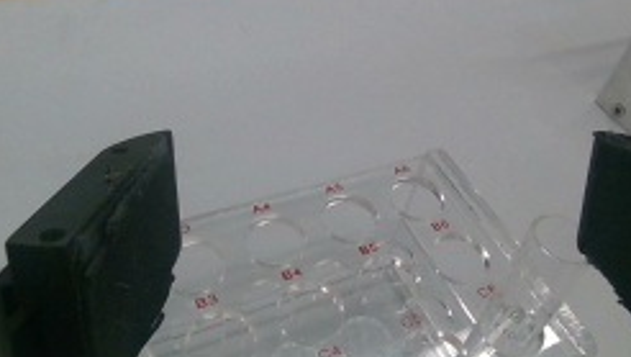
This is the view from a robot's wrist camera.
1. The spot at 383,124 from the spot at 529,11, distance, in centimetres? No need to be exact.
It comes to 18cm.
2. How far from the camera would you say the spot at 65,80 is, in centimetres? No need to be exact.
It's 29cm away.
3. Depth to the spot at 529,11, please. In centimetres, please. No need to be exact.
40cm or so.
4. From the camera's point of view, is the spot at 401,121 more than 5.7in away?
Yes
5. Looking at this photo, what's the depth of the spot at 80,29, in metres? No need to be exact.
The depth is 0.32m.
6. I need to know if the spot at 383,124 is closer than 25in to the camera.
Yes
